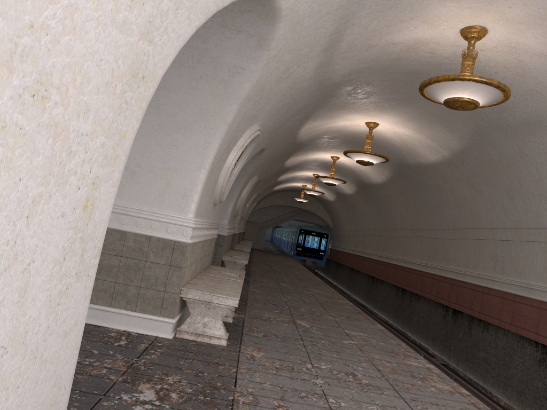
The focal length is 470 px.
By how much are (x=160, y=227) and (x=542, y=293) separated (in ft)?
21.6

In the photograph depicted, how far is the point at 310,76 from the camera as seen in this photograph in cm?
613

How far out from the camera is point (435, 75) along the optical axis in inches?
279

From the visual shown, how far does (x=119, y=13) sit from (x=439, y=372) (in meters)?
5.37

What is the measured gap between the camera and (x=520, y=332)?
837 centimetres

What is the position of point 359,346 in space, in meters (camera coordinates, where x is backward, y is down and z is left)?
(-6.18, 1.84, -1.13)

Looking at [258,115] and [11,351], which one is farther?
[258,115]

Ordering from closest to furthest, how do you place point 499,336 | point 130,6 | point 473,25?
1. point 130,6
2. point 473,25
3. point 499,336

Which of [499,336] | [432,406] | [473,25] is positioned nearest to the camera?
[432,406]

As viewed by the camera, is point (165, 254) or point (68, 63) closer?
point (68, 63)

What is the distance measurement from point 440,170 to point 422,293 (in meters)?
4.12

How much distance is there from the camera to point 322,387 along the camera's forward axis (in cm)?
411

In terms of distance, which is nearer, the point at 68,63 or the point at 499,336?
the point at 68,63

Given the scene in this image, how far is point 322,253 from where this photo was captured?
98.4 feet

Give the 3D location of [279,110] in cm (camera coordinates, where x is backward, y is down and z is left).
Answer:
(-690, -138, -8)

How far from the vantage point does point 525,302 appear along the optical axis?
8.39 m

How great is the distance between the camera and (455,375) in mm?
10079

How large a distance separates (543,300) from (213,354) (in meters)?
6.06

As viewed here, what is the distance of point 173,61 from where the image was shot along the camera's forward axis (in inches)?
170

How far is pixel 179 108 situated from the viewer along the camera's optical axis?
4655mm

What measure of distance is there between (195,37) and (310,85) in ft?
9.32

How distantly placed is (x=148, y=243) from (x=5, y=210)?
12.0 ft

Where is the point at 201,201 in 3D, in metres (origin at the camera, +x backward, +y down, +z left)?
(-5.07, -0.04, 0.77)
